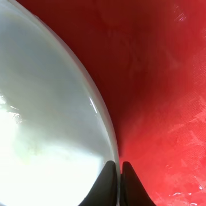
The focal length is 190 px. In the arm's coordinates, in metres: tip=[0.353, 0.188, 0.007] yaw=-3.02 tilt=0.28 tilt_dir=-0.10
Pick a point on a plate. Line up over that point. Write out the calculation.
Plate: pixel (5, 115)
Spot straight below the gripper: (122, 156)
Error right in the picture ≈ -0.077 m
Error up in the picture ≈ 0.016 m
Picture right, in the arm's axes = (cos(yaw), sin(yaw)) = (cos(-3.02), sin(-3.02)) = (-0.993, -0.121)
Picture up, in the arm's axes = (-sin(yaw), cos(yaw)) = (0.121, -0.993)
Move = error right * picture right + error up * picture up = -0.077 * (-0.993, -0.121) + 0.016 * (0.121, -0.993) = (0.078, -0.007) m
Target = tip + move = (0.353, 0.188) + (0.078, -0.007) = (0.431, 0.181) m
Distance to move = sqrt(0.078^2 + (-0.007)^2) = 0.078 m
Lined up already (within 0.02 m)? 0.078 >= 0.02, so no
